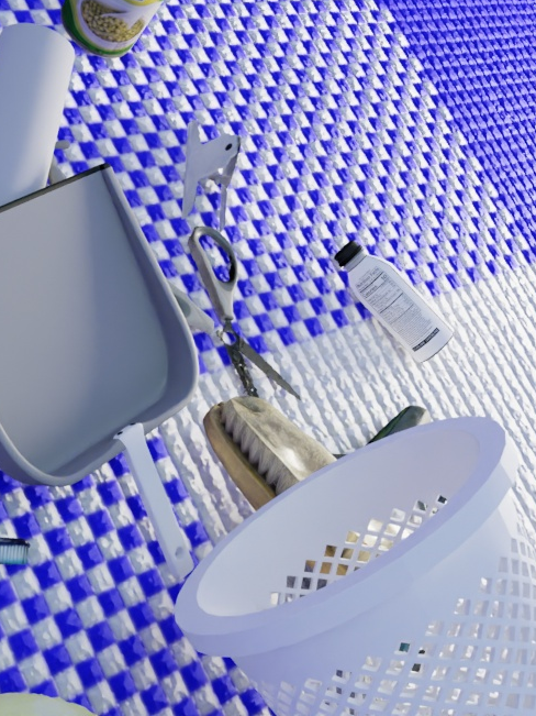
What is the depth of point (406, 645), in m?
0.732
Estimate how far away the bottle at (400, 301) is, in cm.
84.0
